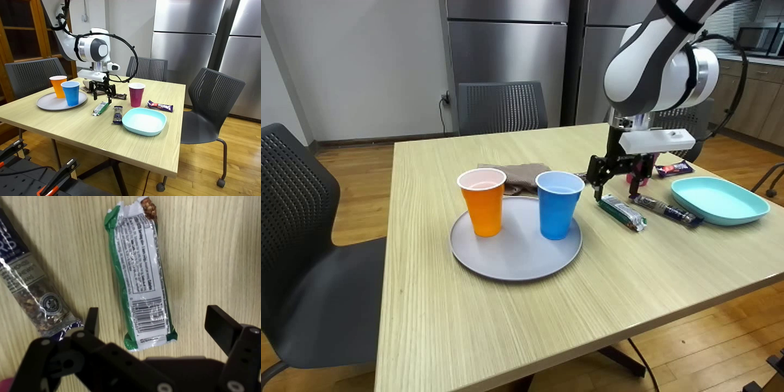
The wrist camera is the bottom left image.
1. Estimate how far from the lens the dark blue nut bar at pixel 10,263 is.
15.4 centimeters.
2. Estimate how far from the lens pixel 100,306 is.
19.5 centimeters.
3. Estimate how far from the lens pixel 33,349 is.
9.6 centimeters.
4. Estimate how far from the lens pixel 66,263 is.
17.8 centimeters.
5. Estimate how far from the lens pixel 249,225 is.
18.2 centimeters.
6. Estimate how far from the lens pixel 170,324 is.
18.4 centimeters.
